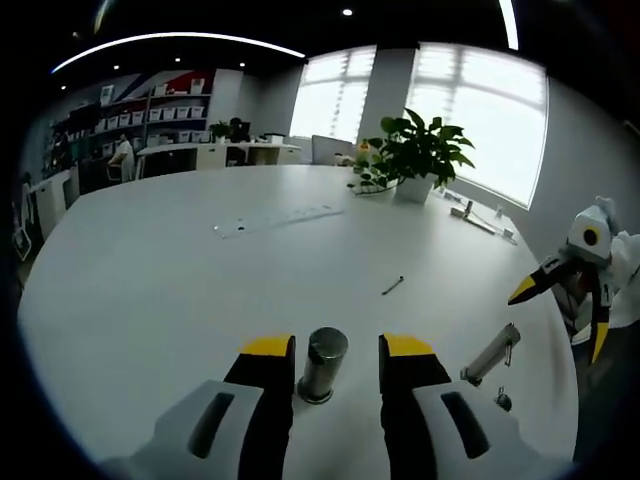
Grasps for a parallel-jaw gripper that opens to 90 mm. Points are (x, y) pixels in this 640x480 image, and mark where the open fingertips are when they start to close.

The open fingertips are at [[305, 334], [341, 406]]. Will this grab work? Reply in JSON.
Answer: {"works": true}

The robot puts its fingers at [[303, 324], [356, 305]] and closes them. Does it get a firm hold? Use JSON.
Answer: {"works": false, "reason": "misses"}

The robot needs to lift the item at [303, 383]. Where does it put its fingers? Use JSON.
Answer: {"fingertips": [[287, 358], [354, 378]]}

